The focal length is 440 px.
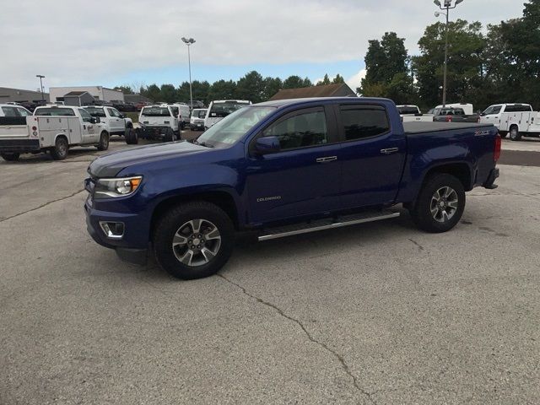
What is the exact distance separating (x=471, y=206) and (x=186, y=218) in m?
5.51

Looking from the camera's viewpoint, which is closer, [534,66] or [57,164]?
[57,164]

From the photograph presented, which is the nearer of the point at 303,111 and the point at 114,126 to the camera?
the point at 303,111

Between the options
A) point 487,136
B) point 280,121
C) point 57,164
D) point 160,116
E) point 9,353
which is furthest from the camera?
point 160,116

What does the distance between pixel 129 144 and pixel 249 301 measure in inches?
782

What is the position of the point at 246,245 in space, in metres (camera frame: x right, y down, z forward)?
(-0.30, 0.57, 5.75)

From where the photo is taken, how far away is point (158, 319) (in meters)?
3.75

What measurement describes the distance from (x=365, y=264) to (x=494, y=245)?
6.11ft

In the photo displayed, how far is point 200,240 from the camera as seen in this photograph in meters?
4.57

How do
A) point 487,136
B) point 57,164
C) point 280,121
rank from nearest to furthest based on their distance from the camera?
1. point 280,121
2. point 487,136
3. point 57,164

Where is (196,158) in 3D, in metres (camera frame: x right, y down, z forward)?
(-0.76, -0.46, 4.52)

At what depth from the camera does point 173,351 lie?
3.25m

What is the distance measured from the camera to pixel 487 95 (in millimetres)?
57281

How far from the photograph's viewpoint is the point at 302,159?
493cm

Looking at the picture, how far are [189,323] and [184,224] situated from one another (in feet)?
3.72

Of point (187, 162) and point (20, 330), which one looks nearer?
point (20, 330)

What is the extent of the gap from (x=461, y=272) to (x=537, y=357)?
160 centimetres

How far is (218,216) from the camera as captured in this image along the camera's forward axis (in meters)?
4.57

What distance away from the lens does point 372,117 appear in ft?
18.0

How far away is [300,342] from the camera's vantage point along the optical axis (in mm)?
3346

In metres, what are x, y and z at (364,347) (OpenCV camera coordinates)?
(0.70, 1.07, 3.26)

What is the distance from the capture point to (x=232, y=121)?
554cm

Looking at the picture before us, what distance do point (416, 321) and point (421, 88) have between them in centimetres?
7225
